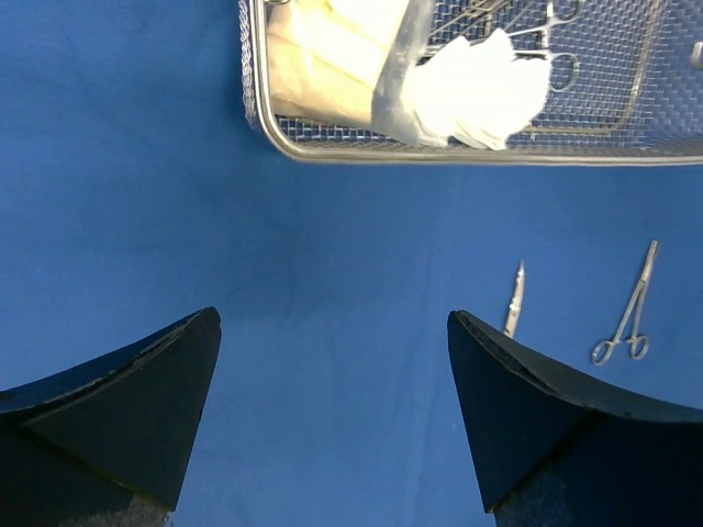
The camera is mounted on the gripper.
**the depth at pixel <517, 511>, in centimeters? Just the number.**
9.0

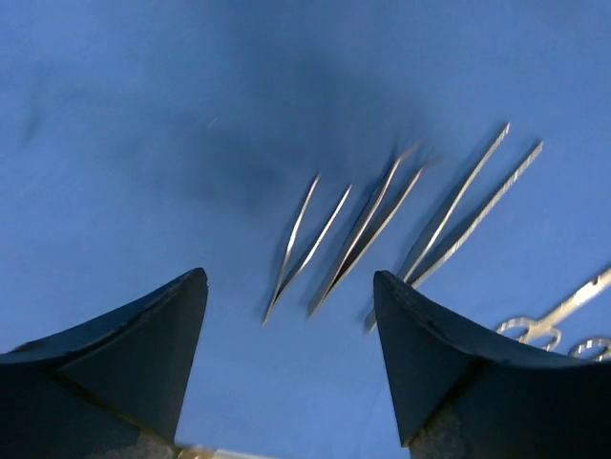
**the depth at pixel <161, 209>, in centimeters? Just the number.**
17.9

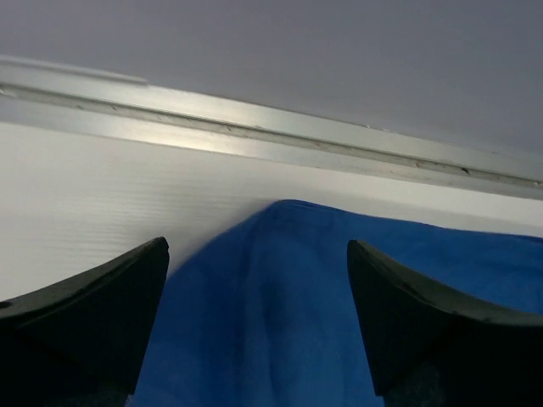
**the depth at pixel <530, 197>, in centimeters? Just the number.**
33.7

